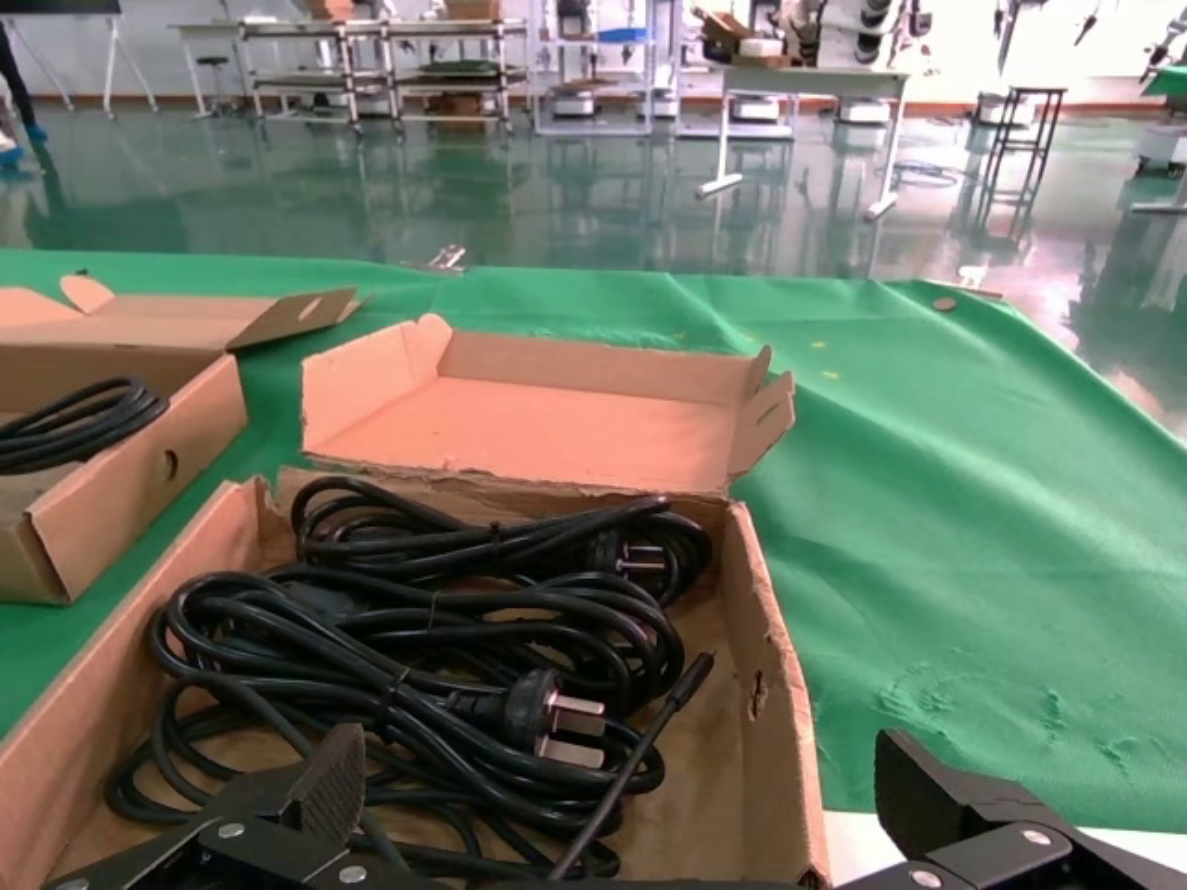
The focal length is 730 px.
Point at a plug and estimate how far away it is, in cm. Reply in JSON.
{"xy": [529, 712], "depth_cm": 24.8}
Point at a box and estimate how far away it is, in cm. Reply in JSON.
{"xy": [71, 518], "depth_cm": 34.0}
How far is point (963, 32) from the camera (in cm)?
385.6
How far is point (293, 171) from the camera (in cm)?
410.2
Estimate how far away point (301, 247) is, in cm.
305.7
